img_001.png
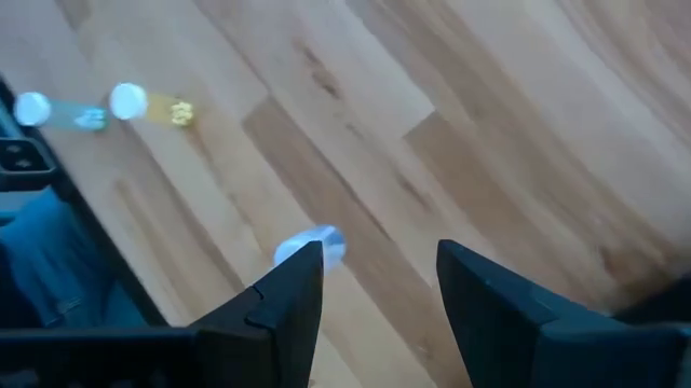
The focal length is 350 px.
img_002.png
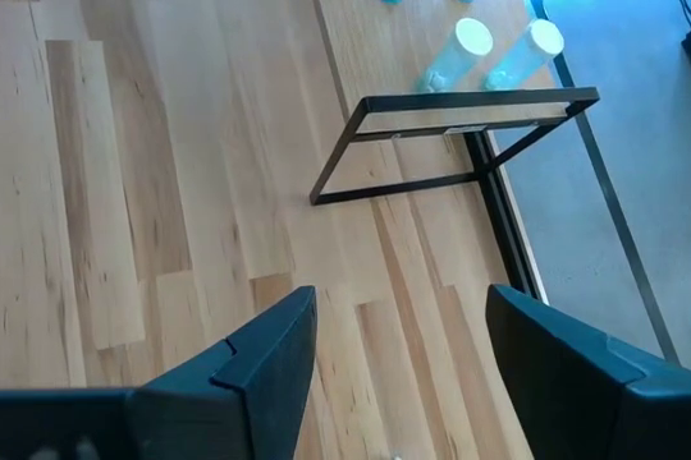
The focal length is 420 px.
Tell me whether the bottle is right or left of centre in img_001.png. left
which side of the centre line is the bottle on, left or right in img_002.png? right
